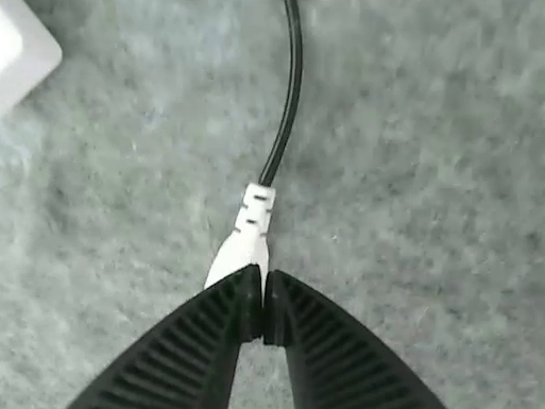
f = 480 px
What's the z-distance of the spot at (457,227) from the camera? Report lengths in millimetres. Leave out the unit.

144

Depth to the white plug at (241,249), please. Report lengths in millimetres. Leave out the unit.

146

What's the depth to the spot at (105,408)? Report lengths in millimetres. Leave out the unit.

81

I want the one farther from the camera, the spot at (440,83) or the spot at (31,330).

spot at (31,330)

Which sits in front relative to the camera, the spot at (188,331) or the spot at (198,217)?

spot at (188,331)

